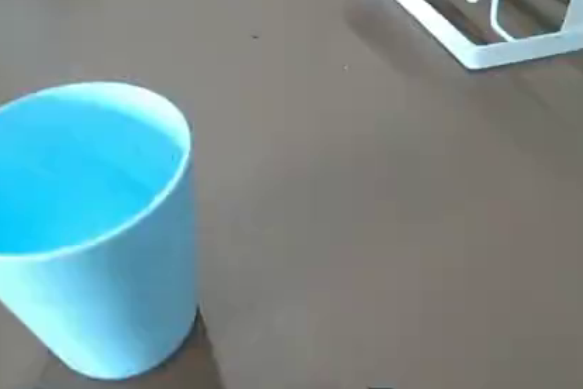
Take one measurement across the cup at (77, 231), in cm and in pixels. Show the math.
Real size ≈ 7.5 cm
Edges: (5, 304), (187, 122)
Apparent size = √((187 - 5)² + (304 - 122)²) = 257 px
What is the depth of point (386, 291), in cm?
21.4
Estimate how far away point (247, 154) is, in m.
0.279
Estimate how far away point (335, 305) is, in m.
0.211
